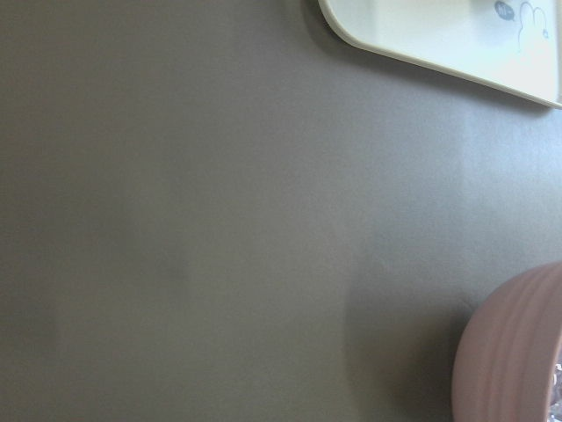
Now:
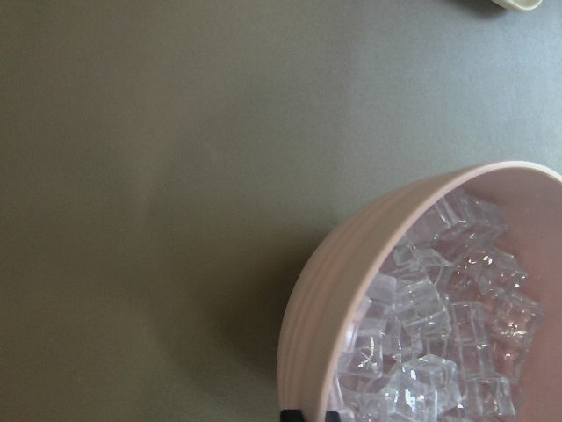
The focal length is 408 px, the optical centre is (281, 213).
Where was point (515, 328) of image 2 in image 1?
out of view
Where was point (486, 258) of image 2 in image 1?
out of view
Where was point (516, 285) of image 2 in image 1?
out of view
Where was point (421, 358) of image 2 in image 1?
out of view
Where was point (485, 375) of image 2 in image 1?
out of view
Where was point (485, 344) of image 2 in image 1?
out of view
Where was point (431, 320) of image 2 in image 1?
out of view
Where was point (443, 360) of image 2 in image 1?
out of view
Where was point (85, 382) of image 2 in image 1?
out of view
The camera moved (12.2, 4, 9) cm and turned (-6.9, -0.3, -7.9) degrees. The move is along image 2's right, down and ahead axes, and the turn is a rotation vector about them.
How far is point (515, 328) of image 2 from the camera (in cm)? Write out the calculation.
Same point in image 1: out of view, so can't triangulate
Depth by eye ≈ 24.6 cm
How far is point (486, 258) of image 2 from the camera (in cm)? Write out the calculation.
Same point in image 1: out of view, so can't triangulate
Depth by eye ≈ 24.2 cm
